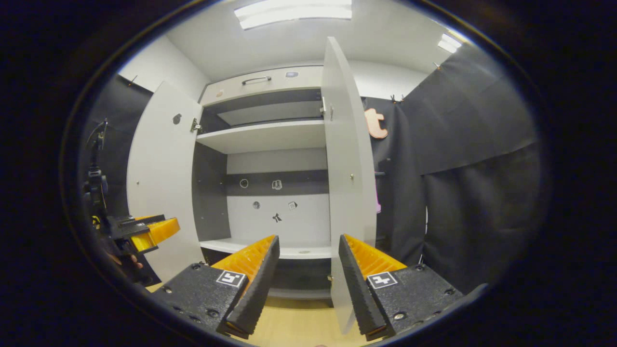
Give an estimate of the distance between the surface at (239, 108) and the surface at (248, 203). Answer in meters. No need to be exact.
0.49
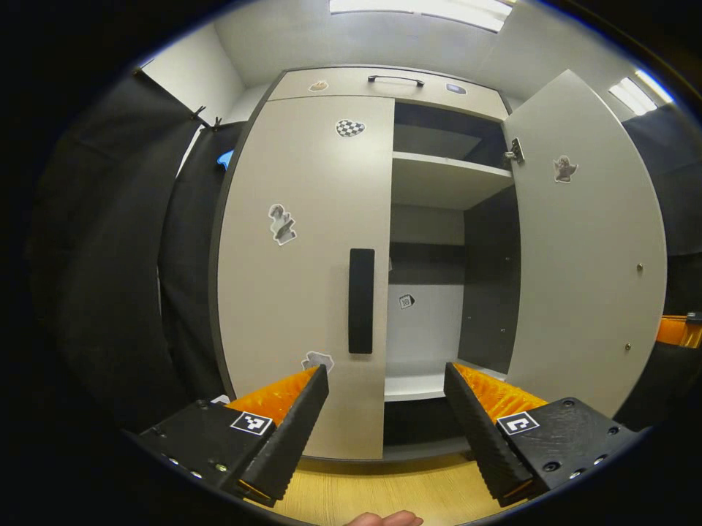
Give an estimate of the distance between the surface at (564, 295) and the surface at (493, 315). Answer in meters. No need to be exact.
0.22
